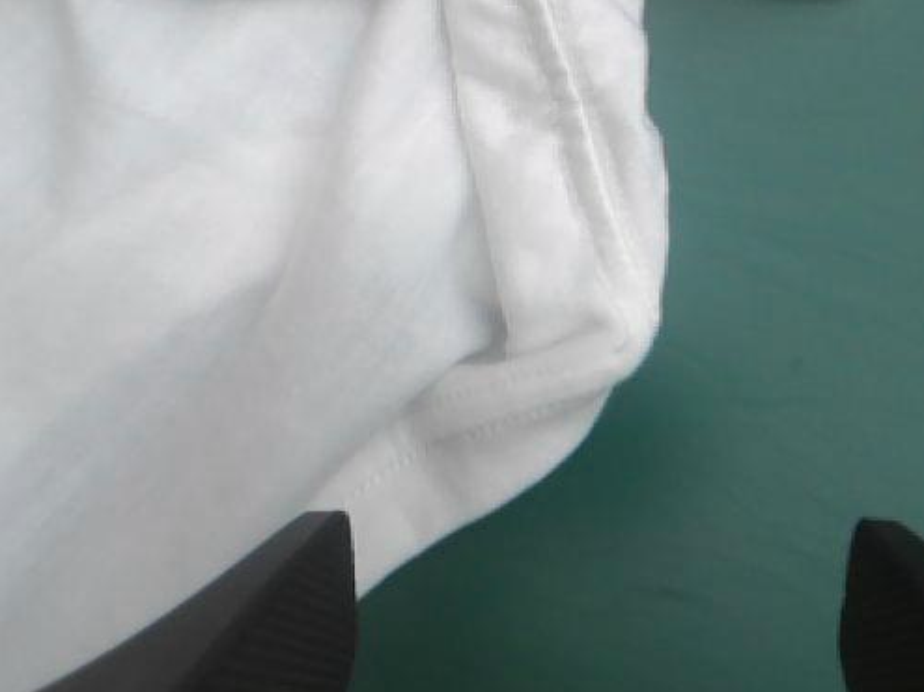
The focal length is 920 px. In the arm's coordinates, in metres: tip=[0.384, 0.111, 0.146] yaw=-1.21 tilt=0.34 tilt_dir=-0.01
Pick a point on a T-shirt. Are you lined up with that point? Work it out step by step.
T-shirt: pixel (238, 215)
Spot straight below the gripper: (555, 480)
Offset right in the picture ≈ -0.061 m
Offset up in the picture ≈ 0.052 m
Picture right, in the arm's axes = (cos(yaw), sin(yaw)) = (cos(-1.21), sin(-1.21)) = (0.353, -0.936)
Picture up, in the arm's axes = (-sin(yaw), cos(yaw)) = (0.936, 0.353)
Move = offset right × picture right + offset up × picture up = -0.061 × (0.353, -0.936) + 0.052 × (0.936, 0.353) = (0.027, 0.075) m
Goal = tip + move = (0.384, 0.111) + (0.027, 0.075) = (0.411, 0.186) m
Length of the move = √(0.027² + 0.075²) = 0.080 m
Lined up (within 0.02 m)? 0.080 ≥ 0.02, so no
